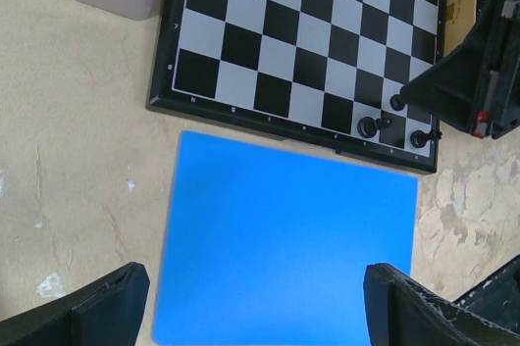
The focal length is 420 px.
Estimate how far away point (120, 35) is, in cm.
30.4
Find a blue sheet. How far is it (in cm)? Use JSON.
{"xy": [286, 219], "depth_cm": 35.1}
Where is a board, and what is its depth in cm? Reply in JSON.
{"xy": [298, 39], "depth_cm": 35.4}
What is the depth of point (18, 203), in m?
0.27
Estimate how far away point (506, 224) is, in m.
0.49
